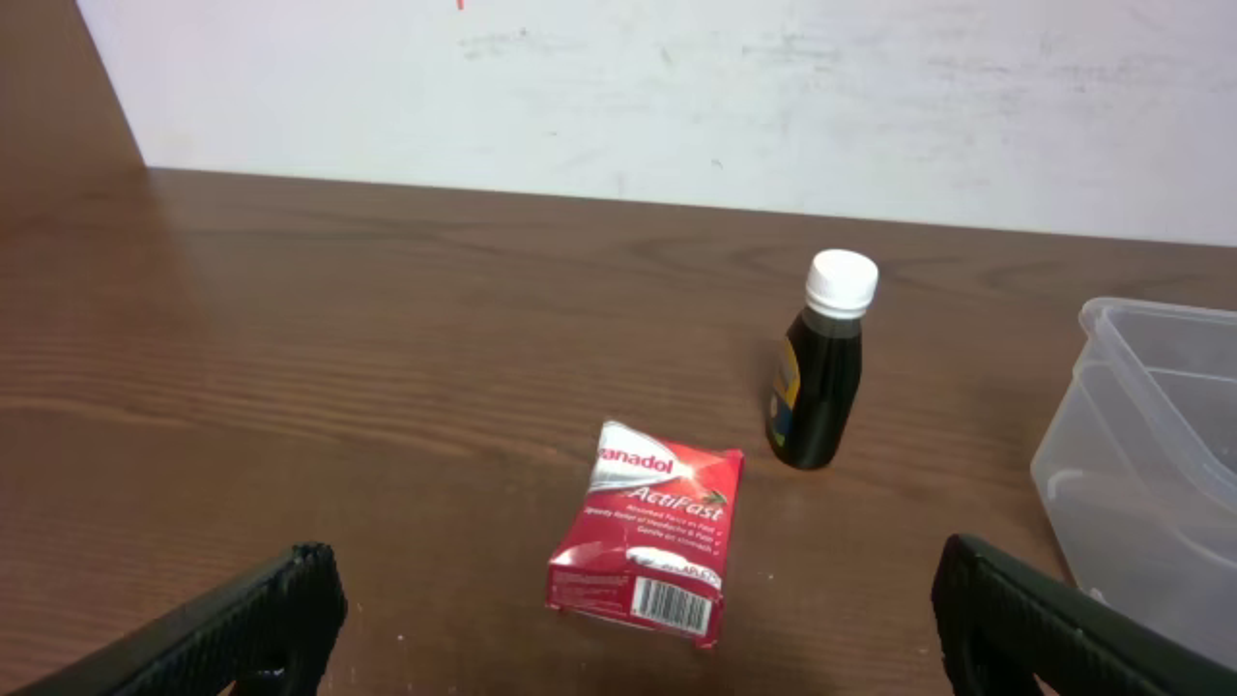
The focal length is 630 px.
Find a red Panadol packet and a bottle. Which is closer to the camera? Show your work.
Red Panadol packet: at (638, 563), depth ~ 24.1 cm
Bottle: at (818, 370), depth ~ 29.0 cm
Comparison: 24.1 < 29.0
Answer: red Panadol packet
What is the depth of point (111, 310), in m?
0.426
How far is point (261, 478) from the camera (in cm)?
31.3
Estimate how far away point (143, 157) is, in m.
0.618
